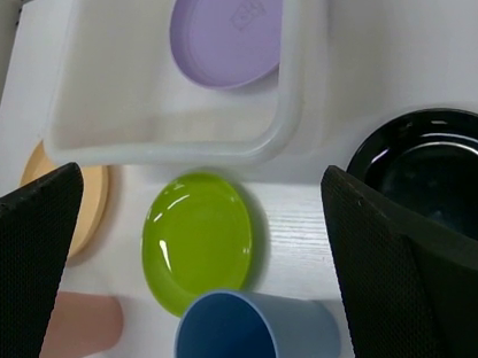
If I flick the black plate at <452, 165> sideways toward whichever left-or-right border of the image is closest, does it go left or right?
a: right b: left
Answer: a
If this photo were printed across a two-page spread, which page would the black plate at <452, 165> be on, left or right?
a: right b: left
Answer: a
